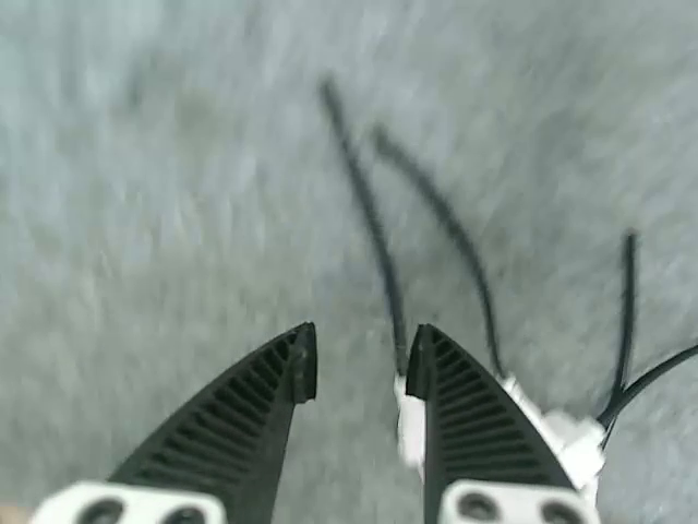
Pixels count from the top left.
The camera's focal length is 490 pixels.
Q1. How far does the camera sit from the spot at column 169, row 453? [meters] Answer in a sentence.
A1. The spot at column 169, row 453 sits 0.085 m from the camera.

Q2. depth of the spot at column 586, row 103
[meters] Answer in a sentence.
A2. From the lens, the spot at column 586, row 103 is about 0.208 m away.

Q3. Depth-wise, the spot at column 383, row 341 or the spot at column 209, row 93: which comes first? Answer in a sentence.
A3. Of the spot at column 383, row 341 and the spot at column 209, row 93, the shallower in depth is the spot at column 209, row 93.

